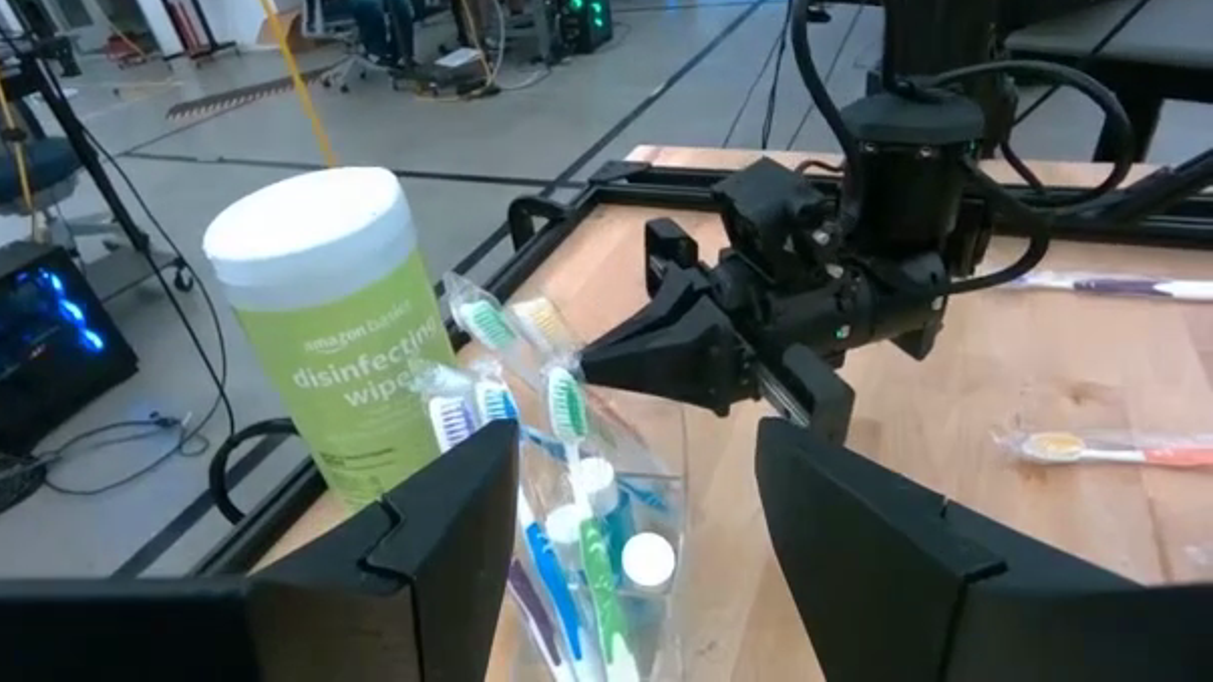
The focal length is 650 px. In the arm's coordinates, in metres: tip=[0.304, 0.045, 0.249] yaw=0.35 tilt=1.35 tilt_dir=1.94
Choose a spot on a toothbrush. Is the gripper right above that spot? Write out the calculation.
Toothbrush: at (566, 401)
Where the gripper would land: below the image
Gap right in the image: about -0.023 m
Gap up in the image: about 0.122 m
Image right, in the arm's axes = (cos(yaw), sin(yaw)) = (cos(0.35), sin(0.35)) = (0.939, 0.343)
Image up, in the arm's axes = (-sin(yaw), cos(yaw)) = (-0.343, 0.939)
Move = gap right * image right + gap up * image up = -0.023 * (0.939, 0.343) + 0.122 * (-0.343, 0.939) = (-0.063, 0.107) m
New position = tip + move = (0.304, 0.045) + (-0.063, 0.107) = (0.241, 0.152) m
Distance to move = sqrt((-0.063)^2 + 0.107^2) = 0.124 m
Lined up (within 0.02 m)? 0.124 >= 0.02, so no
